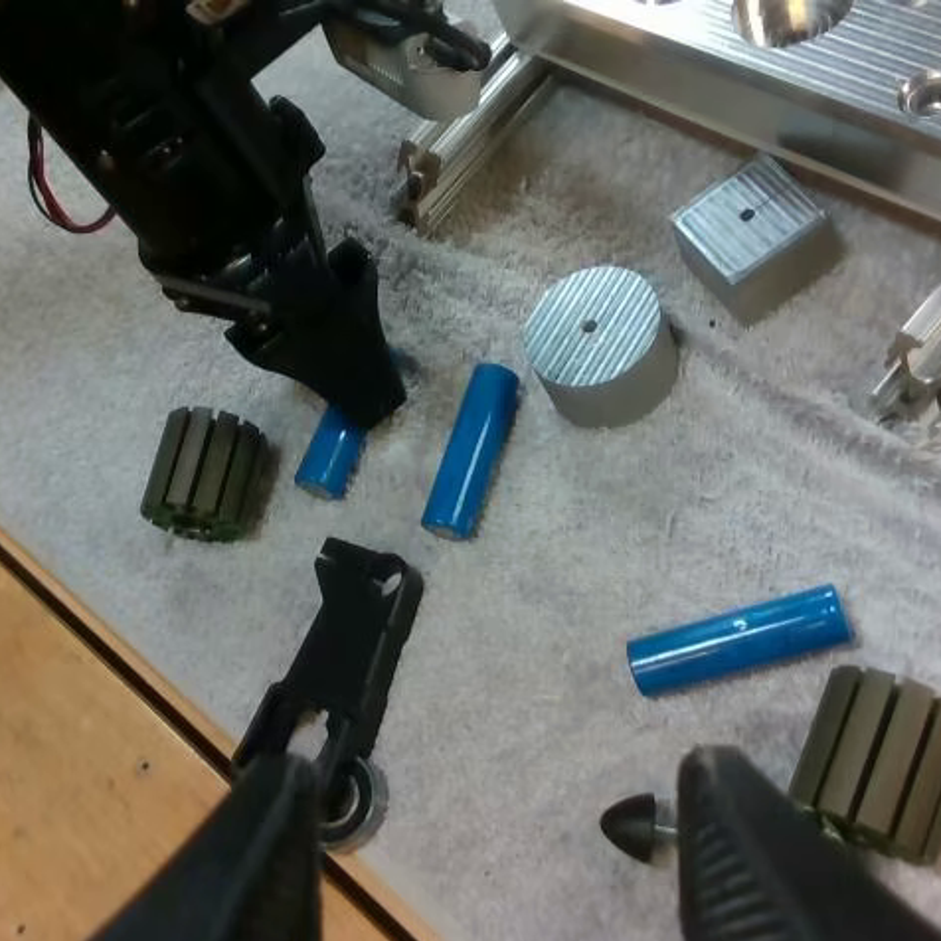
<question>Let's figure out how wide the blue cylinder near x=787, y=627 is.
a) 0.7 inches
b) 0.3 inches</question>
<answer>a</answer>
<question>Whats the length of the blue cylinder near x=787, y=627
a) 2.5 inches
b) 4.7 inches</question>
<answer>a</answer>
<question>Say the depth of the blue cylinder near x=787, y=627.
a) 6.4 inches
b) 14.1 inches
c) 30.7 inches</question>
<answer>b</answer>
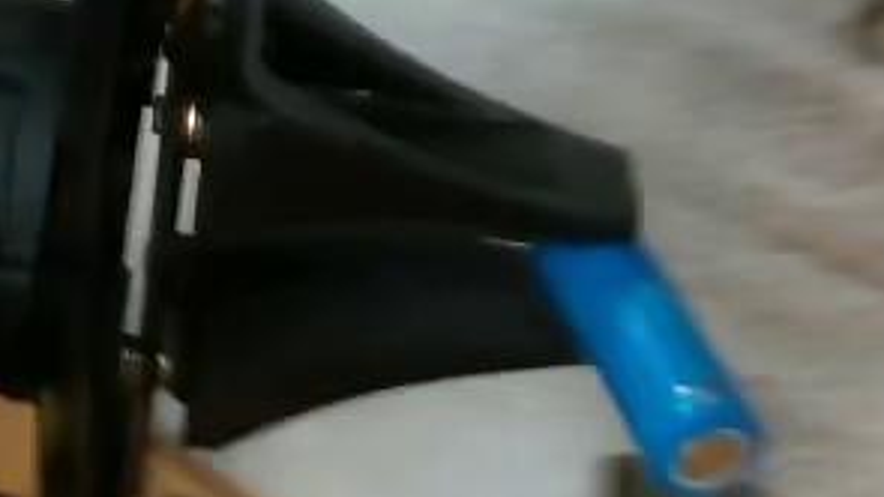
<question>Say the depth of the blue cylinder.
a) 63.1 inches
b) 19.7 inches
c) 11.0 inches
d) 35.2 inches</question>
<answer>c</answer>
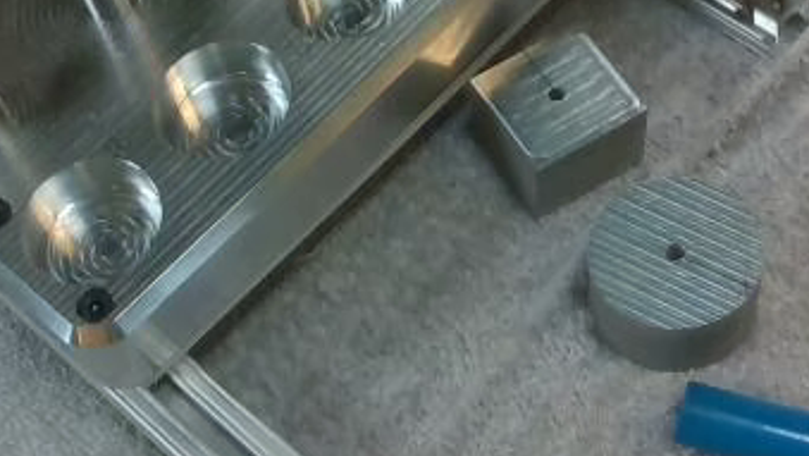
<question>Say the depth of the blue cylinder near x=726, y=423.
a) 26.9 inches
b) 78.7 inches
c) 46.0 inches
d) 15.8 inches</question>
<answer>d</answer>
